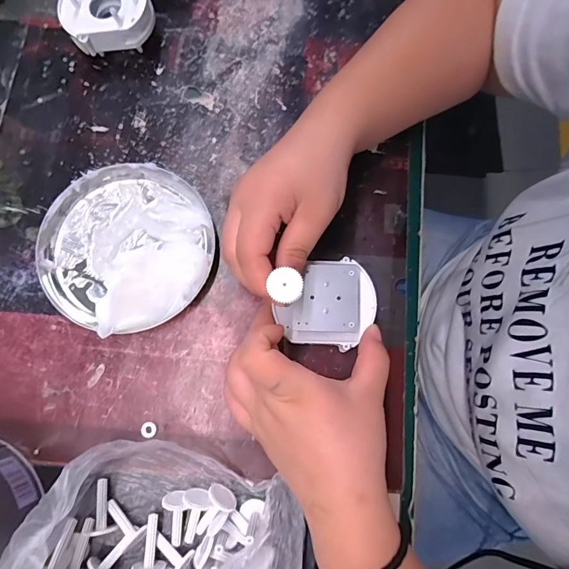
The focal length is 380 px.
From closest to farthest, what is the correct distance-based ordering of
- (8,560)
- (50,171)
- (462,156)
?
(8,560) < (50,171) < (462,156)

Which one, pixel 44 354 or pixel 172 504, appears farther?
pixel 44 354

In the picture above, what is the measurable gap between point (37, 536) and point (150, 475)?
0.240ft

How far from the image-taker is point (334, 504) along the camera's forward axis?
8.02 inches

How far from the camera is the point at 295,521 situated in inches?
9.73

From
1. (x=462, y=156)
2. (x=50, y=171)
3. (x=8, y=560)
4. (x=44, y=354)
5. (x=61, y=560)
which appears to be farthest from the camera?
(x=462, y=156)

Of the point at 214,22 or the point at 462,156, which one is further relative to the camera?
the point at 462,156

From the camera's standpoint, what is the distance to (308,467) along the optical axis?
0.211 meters

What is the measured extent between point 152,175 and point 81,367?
0.155 m

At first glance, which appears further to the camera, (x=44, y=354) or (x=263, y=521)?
(x=44, y=354)

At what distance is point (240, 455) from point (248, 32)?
35.1 cm

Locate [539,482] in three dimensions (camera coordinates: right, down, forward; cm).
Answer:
(15.6, 12.1, 23.4)

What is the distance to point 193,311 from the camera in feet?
0.952

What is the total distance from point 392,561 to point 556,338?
16.1 cm

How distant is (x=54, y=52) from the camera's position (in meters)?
0.333

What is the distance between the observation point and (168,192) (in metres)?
0.308

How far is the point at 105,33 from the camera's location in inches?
11.88

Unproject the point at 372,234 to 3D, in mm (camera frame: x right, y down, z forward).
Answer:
(70, -39, 304)

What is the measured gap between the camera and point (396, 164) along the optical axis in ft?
1.038

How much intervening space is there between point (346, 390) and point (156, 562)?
0.169 metres

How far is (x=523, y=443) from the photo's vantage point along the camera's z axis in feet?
0.798

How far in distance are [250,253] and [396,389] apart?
15.2 centimetres

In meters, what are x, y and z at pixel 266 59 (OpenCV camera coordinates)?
(-0.016, -0.195, 0.333)
